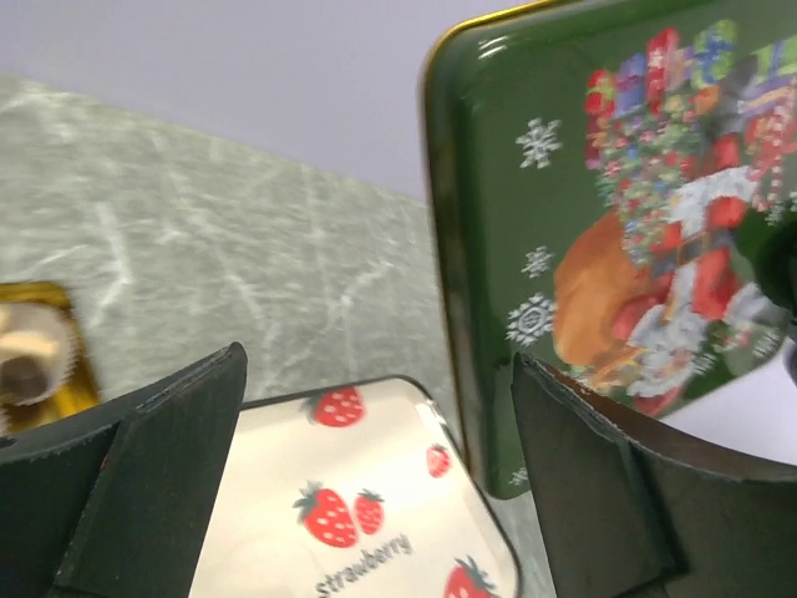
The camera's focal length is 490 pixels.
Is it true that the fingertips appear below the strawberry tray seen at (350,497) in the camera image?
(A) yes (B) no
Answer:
B
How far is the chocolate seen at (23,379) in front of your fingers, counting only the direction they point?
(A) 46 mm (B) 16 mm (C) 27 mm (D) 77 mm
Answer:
D
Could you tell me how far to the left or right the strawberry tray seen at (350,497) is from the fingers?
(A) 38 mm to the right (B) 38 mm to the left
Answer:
B
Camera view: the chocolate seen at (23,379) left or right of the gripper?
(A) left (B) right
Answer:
A
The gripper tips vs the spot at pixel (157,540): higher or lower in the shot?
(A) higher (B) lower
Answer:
A
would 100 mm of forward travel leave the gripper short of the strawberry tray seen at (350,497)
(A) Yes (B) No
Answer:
B
